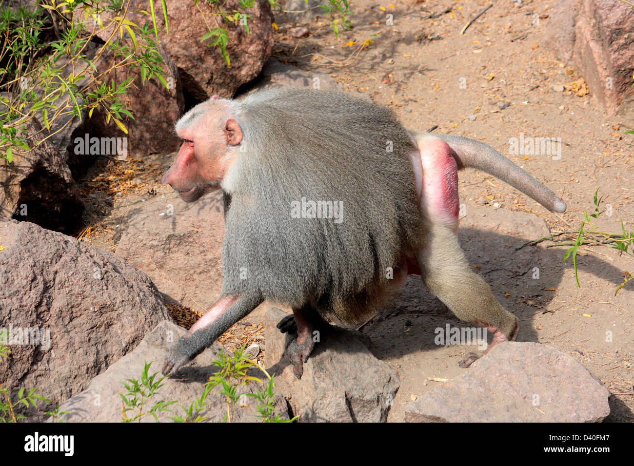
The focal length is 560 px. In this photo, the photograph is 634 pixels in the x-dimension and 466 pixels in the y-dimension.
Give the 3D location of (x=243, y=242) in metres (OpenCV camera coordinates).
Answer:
(-0.47, 0.06, 3.59)

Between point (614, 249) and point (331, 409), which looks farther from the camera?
point (614, 249)

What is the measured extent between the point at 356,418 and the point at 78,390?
77.9 inches

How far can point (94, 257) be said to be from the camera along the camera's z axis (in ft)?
14.7

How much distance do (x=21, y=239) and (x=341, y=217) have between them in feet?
7.88

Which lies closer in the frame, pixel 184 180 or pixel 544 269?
pixel 184 180

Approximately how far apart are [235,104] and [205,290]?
2269 millimetres

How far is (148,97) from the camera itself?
6852 mm

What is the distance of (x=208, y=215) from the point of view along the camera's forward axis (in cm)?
588

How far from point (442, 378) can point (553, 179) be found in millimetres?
3136

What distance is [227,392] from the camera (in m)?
3.25

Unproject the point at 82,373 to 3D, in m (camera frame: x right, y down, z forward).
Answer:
(-1.67, 1.00, 4.00)

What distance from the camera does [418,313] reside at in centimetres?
537

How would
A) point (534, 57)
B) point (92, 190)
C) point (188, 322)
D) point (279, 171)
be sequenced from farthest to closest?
point (534, 57)
point (92, 190)
point (188, 322)
point (279, 171)

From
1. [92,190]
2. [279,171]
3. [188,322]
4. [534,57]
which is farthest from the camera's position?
[534,57]

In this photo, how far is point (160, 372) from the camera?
3631 millimetres

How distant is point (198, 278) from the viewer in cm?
561

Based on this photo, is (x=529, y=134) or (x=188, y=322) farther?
(x=529, y=134)

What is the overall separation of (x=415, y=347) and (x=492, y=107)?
3985mm

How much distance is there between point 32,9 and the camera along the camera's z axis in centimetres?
699

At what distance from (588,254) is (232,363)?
3731 millimetres

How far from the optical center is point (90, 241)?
5.97 metres

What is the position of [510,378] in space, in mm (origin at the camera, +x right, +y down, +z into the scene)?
(1277, 961, 3709)
